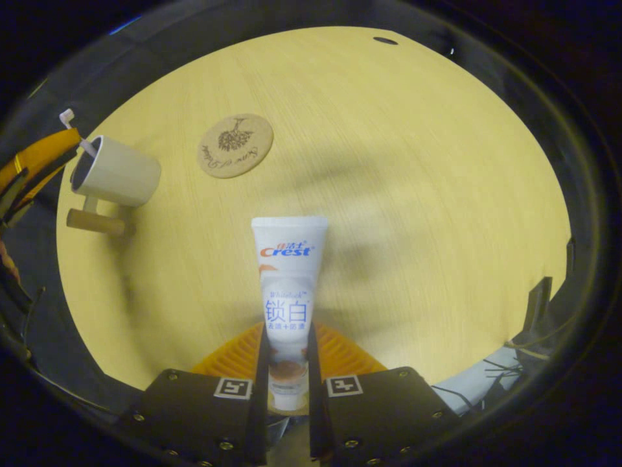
1. From the camera, how far is the round engraved wooden coaster at x=235, y=144 (inches)? Tell me briefly.
About 7.1 in.
2. Could you estimate how far the pale wood-grain bench at x=421, y=163 is from the camera (inches)? Tell me briefly.
About 6.4 in from the camera.
3. How far is the matte cylindrical cup at x=115, y=172 from where the picture was taken (inches)? Tell me briefly.
It's roughly 5.0 in from the lens.
4. depth of the spot at pixel x=137, y=124
Measure in inches. Tell me briefly.
I'd say 8.7 in.
5. How much distance separates the camera from the toothpaste at x=288, y=285 (inches)? Tell me briefly.
Close to 4.3 in.
